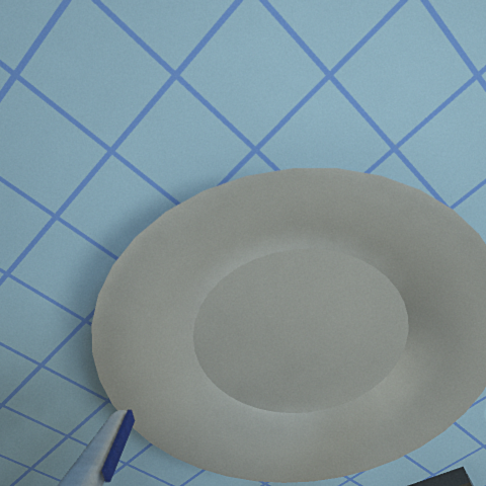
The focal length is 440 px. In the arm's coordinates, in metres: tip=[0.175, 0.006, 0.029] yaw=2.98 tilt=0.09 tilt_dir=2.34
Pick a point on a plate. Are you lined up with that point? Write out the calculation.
Plate: at (300, 325)
Where the gripper would land: (296, 314)
Offset right in the image ~ 0.002 m
Offset up in the image ~ -0.005 m
Image right, in the arm's axes = (cos(yaw), sin(yaw)) = (cos(2.98), sin(2.98)) = (-0.987, 0.161)
Image up, in the arm's axes = (-sin(yaw), cos(yaw)) = (-0.161, -0.987)
Move = offset right * image right + offset up * image up = 0.002 * (-0.987, 0.161) + (-0.005) * (-0.161, -0.987) = (-0.001, 0.005) m
Target = tip + move = (0.175, 0.006) + (-0.001, 0.005) = (0.174, 0.011) m
Distance to move = sqrt((-0.001)**2 + 0.005**2) = 0.005 m
Lined up (within 0.02 m)? 0.005 < 0.02, so yes
